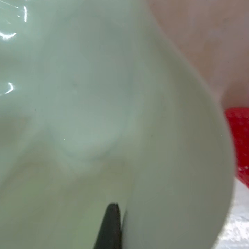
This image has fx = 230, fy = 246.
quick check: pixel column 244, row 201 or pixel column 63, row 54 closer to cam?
pixel column 244, row 201
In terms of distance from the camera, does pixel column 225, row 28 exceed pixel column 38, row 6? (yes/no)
No.
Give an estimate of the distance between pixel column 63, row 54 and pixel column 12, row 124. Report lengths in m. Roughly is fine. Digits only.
0.07
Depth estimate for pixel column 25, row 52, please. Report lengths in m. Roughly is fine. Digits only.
0.19
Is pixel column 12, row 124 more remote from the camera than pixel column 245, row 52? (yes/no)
Yes.
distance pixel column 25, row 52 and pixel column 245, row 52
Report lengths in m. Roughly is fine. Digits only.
0.16
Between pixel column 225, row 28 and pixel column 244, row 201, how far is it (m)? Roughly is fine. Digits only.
0.09
